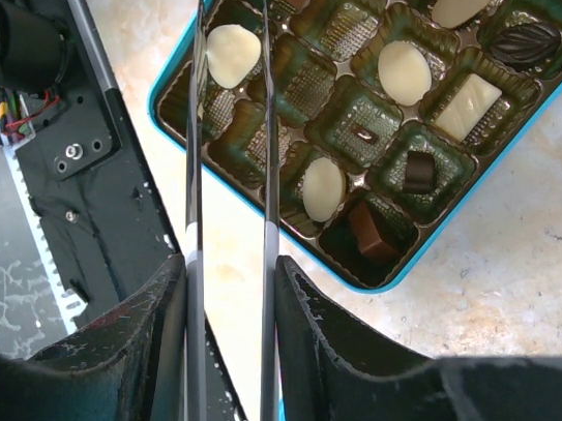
**Question:** Which one is more distant from the lens: the point at (233, 335) or the point at (242, 4)?
**Answer:** It would be the point at (233, 335).

**Question:** For the point at (537, 30) and the point at (183, 290), which is farther from the camera?
**Answer:** The point at (537, 30) is the more distant one.

**Question:** Which is the closer of the two, the point at (292, 338) or the point at (403, 19)?
**Answer:** The point at (292, 338), by the look of it.

**Question:** What's the spatial distance between the point at (183, 290) and the point at (309, 406)? Give it in inches.
**Answer:** I'd say 2.2 inches.

**Question:** How far is the point at (537, 30) from the point at (403, 19)? Give it in inches.
**Answer:** Roughly 2.7 inches in a straight line.

**Question:** What is the distance between the camera and the point at (309, 406)? Give it in inches.
**Answer:** Looks like 2.9 inches.

